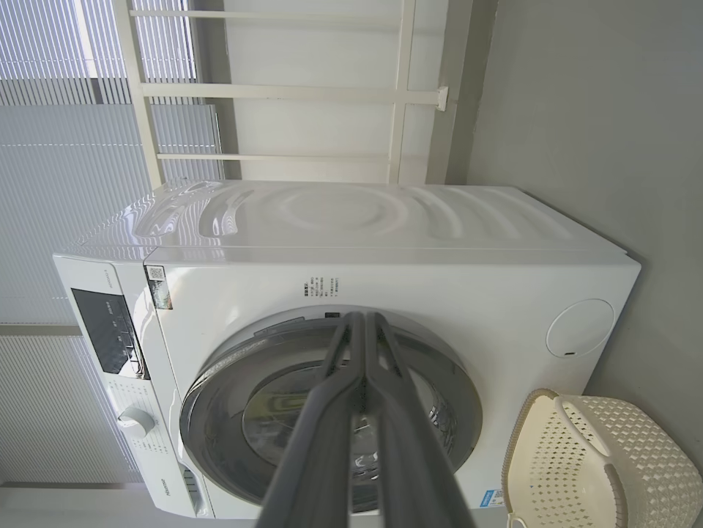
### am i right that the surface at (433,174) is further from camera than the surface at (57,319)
No

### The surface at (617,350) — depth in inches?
21.2

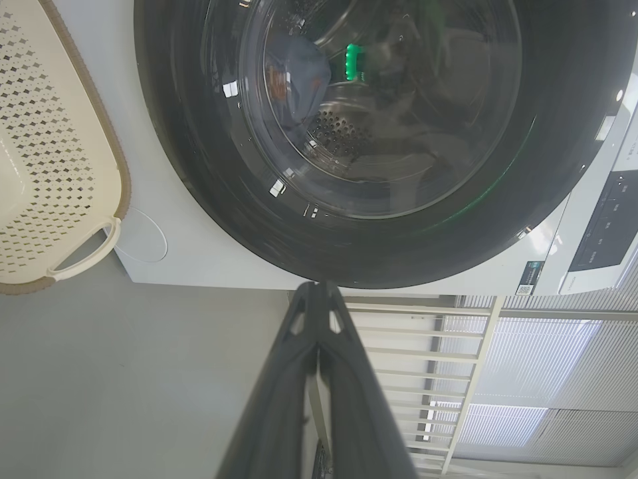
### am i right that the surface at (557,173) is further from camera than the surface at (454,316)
No

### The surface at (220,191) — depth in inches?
15.2

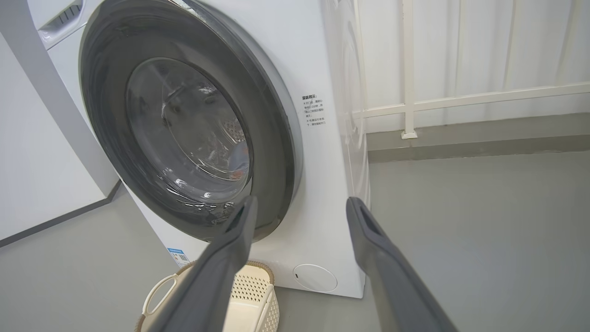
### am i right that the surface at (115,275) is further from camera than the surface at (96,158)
No

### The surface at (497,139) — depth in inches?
34.4

